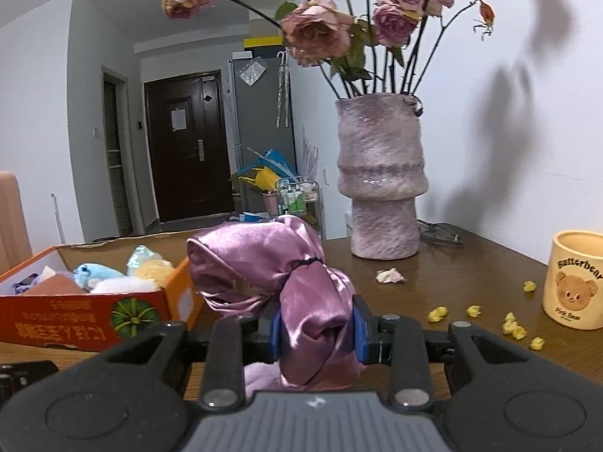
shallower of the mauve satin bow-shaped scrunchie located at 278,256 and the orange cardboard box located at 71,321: mauve satin bow-shaped scrunchie
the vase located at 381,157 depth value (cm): 42.8
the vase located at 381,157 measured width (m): 0.128
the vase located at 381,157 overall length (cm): 23.8
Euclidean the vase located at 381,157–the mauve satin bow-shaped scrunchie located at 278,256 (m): 0.318
